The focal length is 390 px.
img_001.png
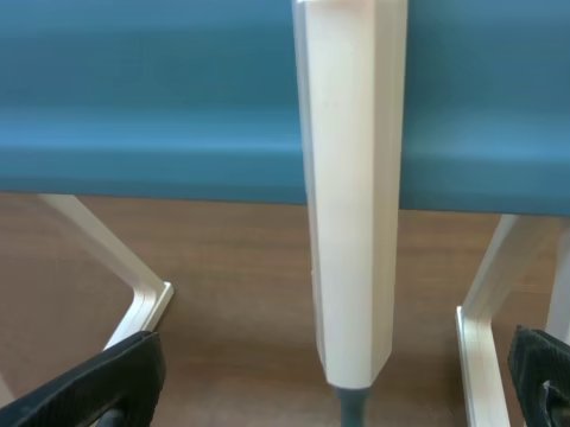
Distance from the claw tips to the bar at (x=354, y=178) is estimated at 1.8 inches.
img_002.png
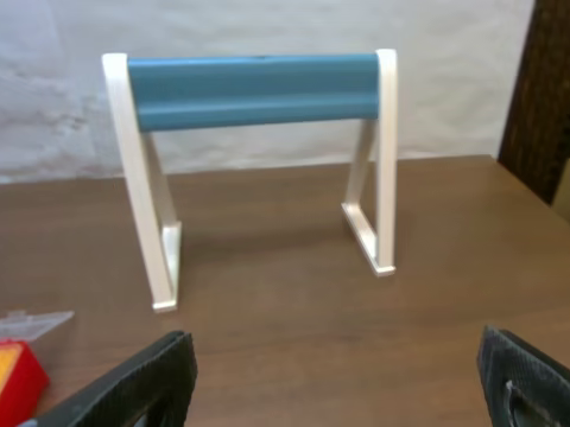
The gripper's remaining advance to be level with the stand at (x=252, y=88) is 14.0 inches.
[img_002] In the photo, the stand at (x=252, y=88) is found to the left of the gripper.
